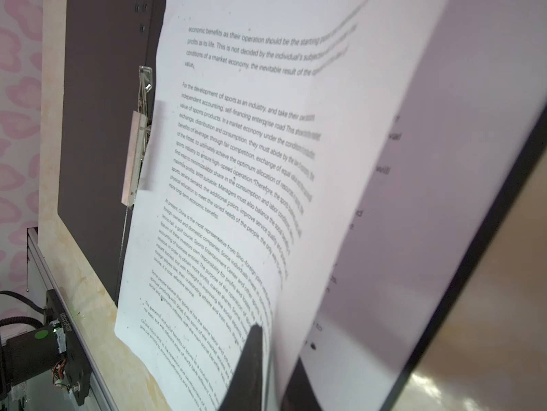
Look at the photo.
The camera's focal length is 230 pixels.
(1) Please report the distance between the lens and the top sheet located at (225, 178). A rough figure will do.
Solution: About 145 mm.
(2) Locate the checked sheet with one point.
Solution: No checked sheet in view.
